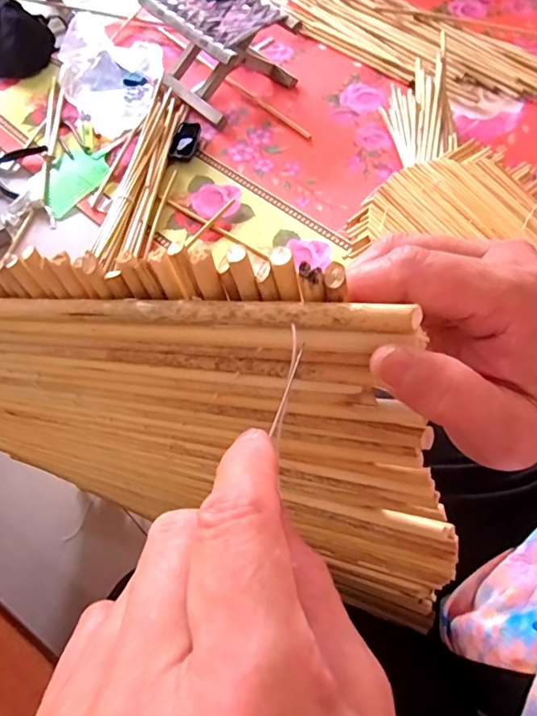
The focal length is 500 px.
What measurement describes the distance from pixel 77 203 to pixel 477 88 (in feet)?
3.116

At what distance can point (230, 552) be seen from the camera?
10.7 centimetres

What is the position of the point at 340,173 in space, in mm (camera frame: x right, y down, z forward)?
(152, -393, 1057)

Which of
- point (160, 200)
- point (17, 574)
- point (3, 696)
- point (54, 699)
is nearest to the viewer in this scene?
point (54, 699)

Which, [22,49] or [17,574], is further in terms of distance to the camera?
[22,49]

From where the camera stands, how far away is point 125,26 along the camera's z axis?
1.258 metres

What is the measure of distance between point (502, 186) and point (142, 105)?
2.403 ft

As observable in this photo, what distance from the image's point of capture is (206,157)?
105.8cm

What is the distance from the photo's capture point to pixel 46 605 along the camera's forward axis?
73.6cm

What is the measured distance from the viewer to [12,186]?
39.67 inches

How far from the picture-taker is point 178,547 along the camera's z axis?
0.120 m

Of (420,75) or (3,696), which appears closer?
(3,696)

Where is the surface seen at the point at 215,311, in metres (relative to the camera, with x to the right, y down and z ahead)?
(-0.019, -0.017, 0.174)

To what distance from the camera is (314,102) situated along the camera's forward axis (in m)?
1.145

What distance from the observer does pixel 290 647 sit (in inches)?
3.78

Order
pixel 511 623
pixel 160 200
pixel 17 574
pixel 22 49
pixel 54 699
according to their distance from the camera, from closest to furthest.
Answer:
pixel 54 699, pixel 511 623, pixel 17 574, pixel 160 200, pixel 22 49

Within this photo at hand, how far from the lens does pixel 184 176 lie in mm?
1024

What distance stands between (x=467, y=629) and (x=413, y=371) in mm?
293

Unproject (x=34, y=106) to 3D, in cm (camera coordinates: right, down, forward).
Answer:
(-53.5, -57.5, 110.4)

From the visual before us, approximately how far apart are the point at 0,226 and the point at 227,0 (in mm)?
679

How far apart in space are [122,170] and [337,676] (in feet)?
3.526

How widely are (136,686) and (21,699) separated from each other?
456mm
